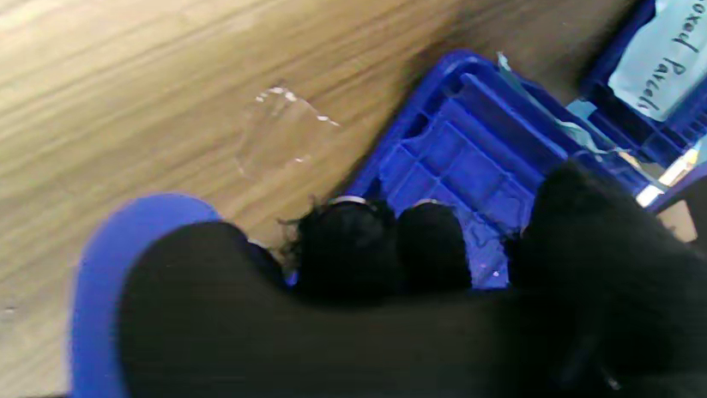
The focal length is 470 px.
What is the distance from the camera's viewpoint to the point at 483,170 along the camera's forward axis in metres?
0.237

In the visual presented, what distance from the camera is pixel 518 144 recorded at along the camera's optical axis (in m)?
0.231

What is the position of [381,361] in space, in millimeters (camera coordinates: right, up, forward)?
(4, -25, 70)

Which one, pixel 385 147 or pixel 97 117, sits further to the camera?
pixel 385 147

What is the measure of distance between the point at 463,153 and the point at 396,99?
7.6 cm

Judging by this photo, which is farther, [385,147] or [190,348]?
[385,147]

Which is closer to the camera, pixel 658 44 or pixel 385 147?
pixel 385 147

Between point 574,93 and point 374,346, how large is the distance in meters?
0.563

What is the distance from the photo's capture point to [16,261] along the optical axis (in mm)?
208

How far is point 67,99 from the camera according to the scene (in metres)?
0.173

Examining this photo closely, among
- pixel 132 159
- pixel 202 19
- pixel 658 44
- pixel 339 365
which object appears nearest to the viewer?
pixel 339 365

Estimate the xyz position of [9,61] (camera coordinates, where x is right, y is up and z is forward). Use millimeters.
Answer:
(-99, 40, 153)

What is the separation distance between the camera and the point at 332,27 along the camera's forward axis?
226mm

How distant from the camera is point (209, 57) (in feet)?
0.644

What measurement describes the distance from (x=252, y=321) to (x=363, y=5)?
18.8 cm

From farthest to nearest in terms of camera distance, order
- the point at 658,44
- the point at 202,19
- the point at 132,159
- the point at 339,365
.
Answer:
1. the point at 658,44
2. the point at 132,159
3. the point at 202,19
4. the point at 339,365

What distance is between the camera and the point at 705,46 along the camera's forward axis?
1.398ft

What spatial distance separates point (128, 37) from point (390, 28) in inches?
5.05

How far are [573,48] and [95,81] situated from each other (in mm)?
419

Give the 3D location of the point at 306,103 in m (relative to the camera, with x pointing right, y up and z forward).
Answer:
(-0.023, 0.049, 0.250)

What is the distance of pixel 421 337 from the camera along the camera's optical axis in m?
0.073

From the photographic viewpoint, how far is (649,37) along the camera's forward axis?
0.455m

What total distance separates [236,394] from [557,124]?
0.248m
